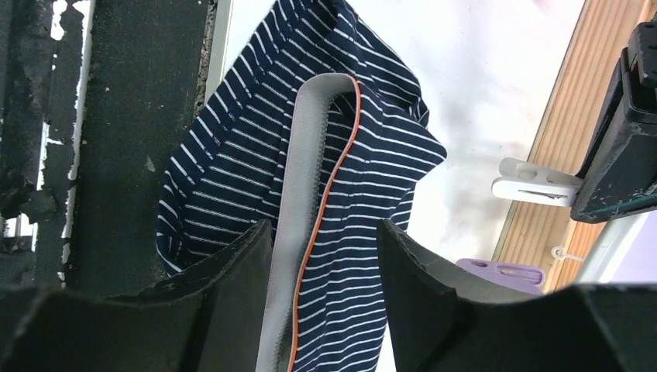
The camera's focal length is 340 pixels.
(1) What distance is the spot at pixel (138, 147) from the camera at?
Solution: 14.2 cm.
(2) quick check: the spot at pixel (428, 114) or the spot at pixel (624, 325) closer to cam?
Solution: The spot at pixel (624, 325).
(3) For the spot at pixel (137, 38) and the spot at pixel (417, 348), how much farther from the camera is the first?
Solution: 4.9 cm.
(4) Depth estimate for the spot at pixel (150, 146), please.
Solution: 14.5 cm.
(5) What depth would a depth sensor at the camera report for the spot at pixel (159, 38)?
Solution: 13.8 cm.
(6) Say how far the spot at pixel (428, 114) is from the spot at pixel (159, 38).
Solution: 15.8 cm.
